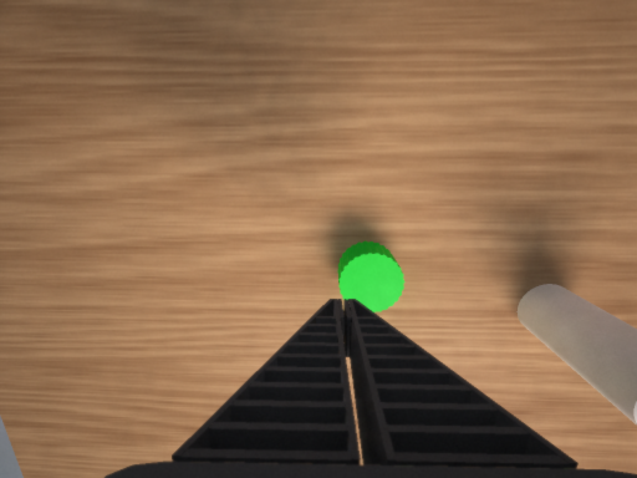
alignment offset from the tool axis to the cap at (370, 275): right: 2 cm and up: 0 cm
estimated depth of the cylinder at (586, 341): 15 cm
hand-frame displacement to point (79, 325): left: 19 cm, down: 5 cm and forward: 8 cm
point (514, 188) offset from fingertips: right: 11 cm, up: 5 cm and forward: 7 cm
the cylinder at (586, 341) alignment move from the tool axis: right: 13 cm and down: 2 cm
